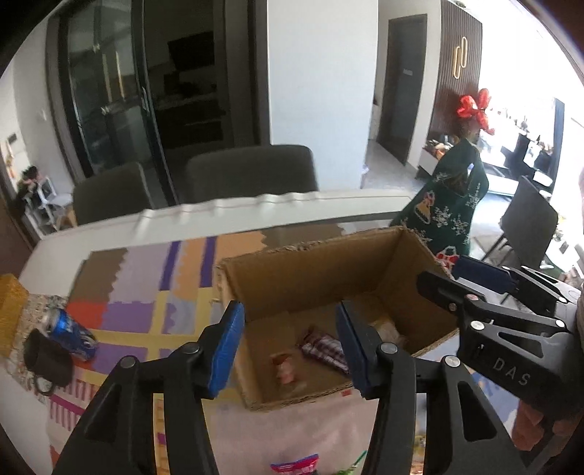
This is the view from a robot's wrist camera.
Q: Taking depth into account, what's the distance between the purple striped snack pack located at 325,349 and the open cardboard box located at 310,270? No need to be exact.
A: 11 cm
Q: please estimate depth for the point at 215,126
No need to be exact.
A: 266 cm
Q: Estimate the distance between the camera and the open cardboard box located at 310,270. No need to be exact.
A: 26 cm
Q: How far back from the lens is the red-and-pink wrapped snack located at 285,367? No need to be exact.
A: 26 cm
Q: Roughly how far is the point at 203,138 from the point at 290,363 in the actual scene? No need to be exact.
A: 324 cm
